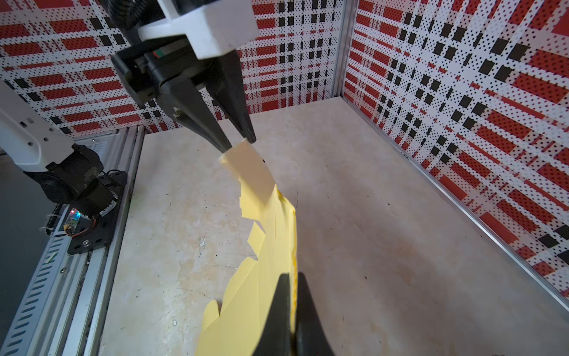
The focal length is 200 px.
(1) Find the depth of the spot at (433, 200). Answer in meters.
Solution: 0.471 m.
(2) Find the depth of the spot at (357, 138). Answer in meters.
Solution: 0.622 m.
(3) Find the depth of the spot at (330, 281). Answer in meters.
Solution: 0.359 m.
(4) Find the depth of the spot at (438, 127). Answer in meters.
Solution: 0.511 m.
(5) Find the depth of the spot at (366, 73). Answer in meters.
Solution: 0.689 m.
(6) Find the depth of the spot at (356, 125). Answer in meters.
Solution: 0.669 m.
